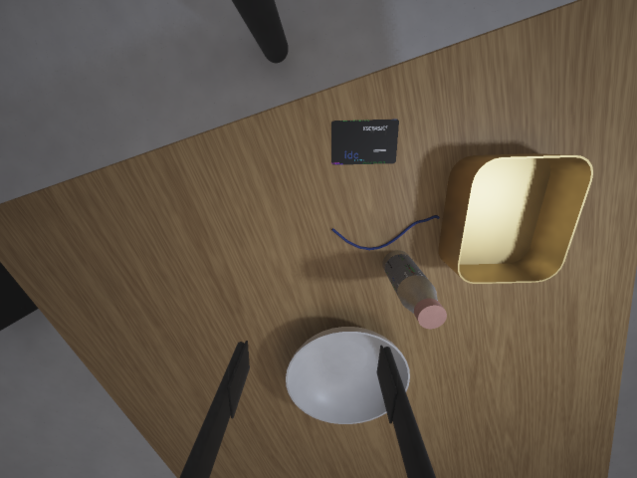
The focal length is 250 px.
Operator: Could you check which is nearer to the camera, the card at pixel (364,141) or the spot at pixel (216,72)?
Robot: The card at pixel (364,141).
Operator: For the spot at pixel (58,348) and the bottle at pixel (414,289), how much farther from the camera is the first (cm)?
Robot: 105.8 cm.
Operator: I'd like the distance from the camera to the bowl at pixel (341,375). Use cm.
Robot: 46.6 cm.
